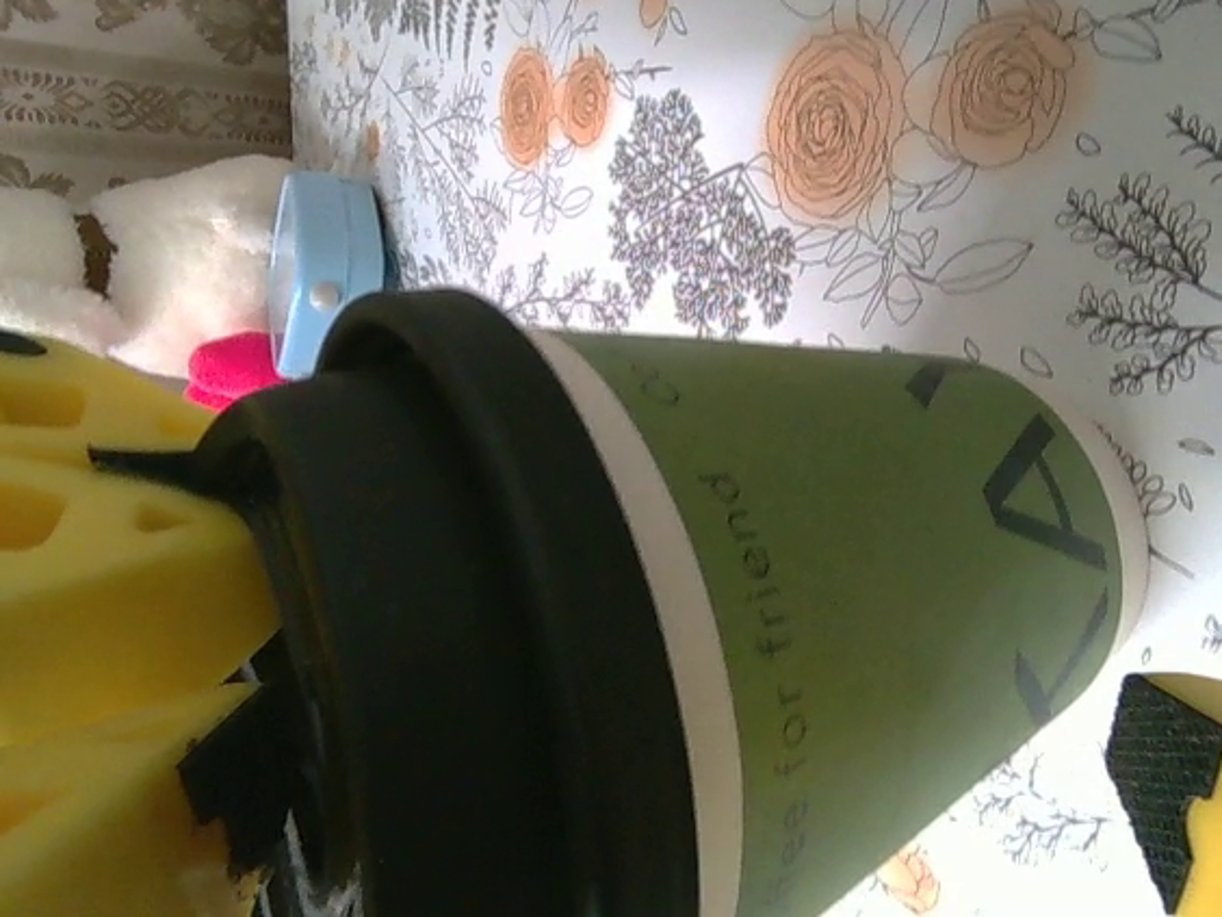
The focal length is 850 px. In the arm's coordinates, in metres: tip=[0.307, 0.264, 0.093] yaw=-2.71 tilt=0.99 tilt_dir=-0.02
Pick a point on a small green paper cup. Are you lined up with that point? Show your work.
Small green paper cup: pixel (867, 551)
Going straight down, the gripper lands at: (1097, 581)
Error right in the picture ≈ 0.016 m, ignoring height (the point only appears left of the landing spot because of the viewpoint)
Error up in the picture ≈ 0.020 m
Picture right, in the arm's axes = (cos(yaw), sin(yaw)) = (cos(-2.71), sin(-2.71)) = (-0.908, -0.418)
Picture up, in the arm's axes = (-sin(yaw), cos(yaw)) = (0.418, -0.908)
Move = error right · picture right + error up · picture up = 0.016 · (-0.908, -0.418) + 0.020 · (0.418, -0.908) = (-0.006, -0.025) m
New position = tip + move = (0.307, 0.264) + (-0.006, -0.025) = (0.301, 0.239) m
Distance to move = √((-0.006)² + (-0.025)²) = 0.026 m
Lined up (within 0.02 m)? 0.026 ≥ 0.02, so no
